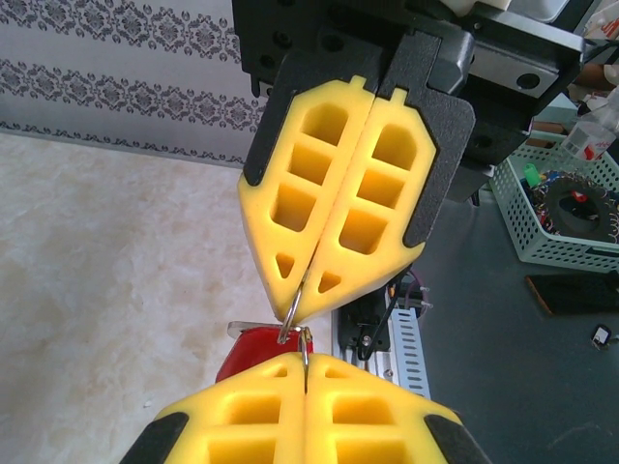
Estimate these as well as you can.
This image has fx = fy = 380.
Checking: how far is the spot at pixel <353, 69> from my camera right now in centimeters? Approx. 10.0 centimetres
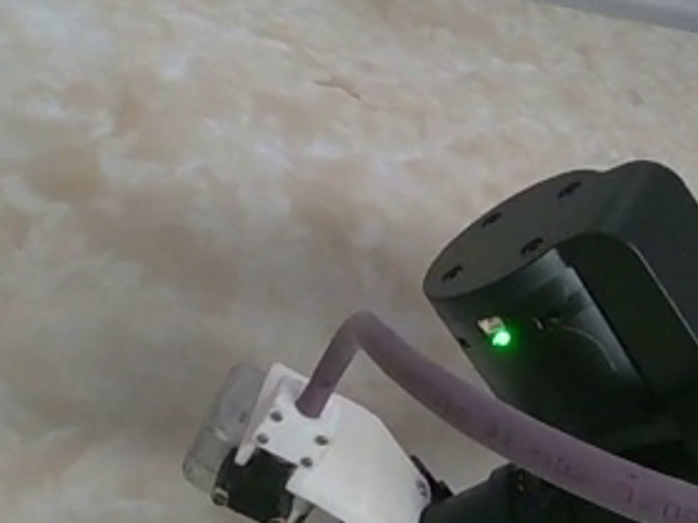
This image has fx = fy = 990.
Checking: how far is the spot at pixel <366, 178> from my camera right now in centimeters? Approx. 54.1 centimetres
